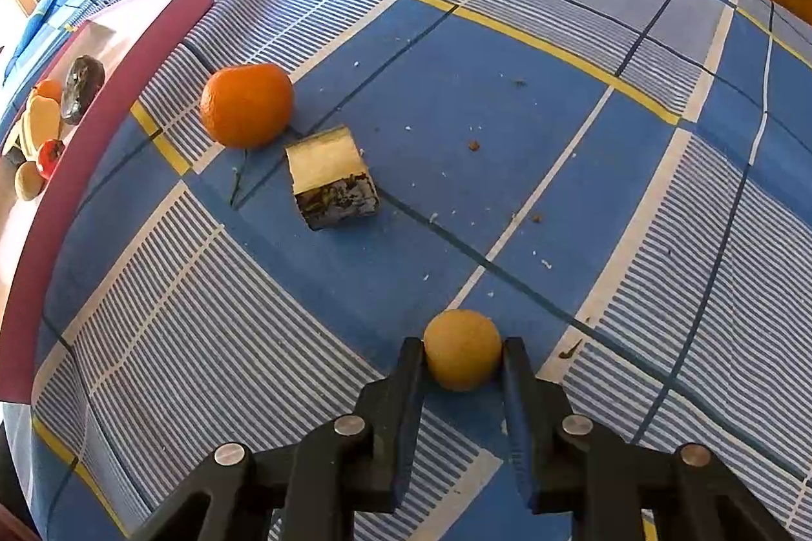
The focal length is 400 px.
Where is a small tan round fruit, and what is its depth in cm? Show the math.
Position in the image: (462, 350)
Edge pixels: (462, 309), (462, 391)
Size in pixels = 391 - 309 = 82 px
Actual size ≈ 2.4 cm
Distance from the camera = focal length · actual size / size in pixels = 400 · 2.4 / 82 = 11.7 cm
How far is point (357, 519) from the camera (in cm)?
10.1
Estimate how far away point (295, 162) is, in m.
0.122
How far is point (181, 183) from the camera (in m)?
0.152
